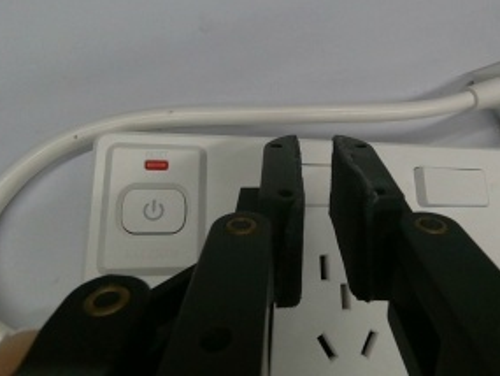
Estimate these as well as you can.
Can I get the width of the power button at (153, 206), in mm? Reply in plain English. Measured across, the power button at (153, 206) comes to 18 millimetres.
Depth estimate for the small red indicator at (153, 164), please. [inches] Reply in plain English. The camera sees the small red indicator at (153, 164) at a depth of 4.5 inches.
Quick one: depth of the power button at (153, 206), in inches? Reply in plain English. Along the camera's viewing axis, the power button at (153, 206) is 4.4 inches out.
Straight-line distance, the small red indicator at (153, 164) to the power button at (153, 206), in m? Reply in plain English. As the crow flies, the small red indicator at (153, 164) to the power button at (153, 206) is 0.013 metres.
